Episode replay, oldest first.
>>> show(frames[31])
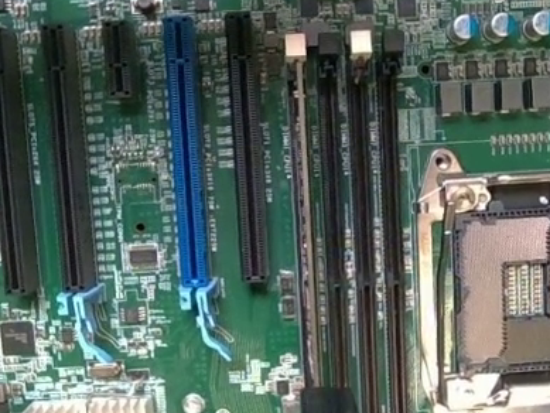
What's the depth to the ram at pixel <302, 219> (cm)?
19.6 cm
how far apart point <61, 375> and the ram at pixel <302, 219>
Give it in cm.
10.5 cm
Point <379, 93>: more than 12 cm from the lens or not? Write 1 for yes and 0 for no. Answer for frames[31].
1
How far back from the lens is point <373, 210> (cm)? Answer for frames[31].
19.6 cm
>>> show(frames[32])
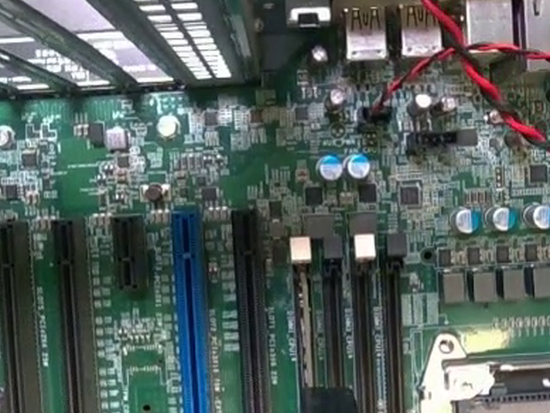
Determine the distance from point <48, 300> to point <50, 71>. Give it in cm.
8.2 cm
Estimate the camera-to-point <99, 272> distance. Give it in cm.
20.0 cm
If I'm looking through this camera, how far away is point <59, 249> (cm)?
19.1 cm
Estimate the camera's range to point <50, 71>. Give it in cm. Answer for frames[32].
16.7 cm
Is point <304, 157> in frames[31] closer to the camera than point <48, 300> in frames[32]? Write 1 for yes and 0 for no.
1
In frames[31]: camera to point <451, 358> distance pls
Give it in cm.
20.0 cm
